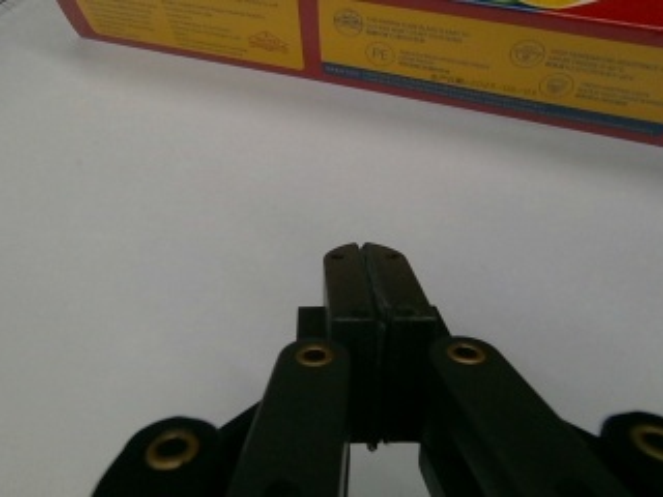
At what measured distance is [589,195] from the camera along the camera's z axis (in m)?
0.20

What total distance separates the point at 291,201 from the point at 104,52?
148 millimetres

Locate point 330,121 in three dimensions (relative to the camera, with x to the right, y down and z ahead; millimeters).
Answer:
(-1, -62, 220)

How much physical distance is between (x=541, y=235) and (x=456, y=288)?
0.05 meters

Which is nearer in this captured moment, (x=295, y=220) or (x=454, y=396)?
(x=454, y=396)

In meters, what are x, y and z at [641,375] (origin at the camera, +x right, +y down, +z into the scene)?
(0.112, 0.046, 0.164)

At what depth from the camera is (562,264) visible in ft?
0.61

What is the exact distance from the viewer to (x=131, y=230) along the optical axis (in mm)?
190

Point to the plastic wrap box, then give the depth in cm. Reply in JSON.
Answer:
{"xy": [508, 63], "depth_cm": 19.4}

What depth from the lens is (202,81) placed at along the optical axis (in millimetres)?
234

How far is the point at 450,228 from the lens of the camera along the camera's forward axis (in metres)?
0.19

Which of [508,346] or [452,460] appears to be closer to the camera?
[452,460]

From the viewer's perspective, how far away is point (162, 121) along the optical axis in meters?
0.22

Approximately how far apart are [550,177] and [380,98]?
0.292ft

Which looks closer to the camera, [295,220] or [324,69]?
[295,220]

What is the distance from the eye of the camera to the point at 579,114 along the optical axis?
206 mm

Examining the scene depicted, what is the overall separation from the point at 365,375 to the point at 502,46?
0.548 feet

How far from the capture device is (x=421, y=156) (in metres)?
0.21
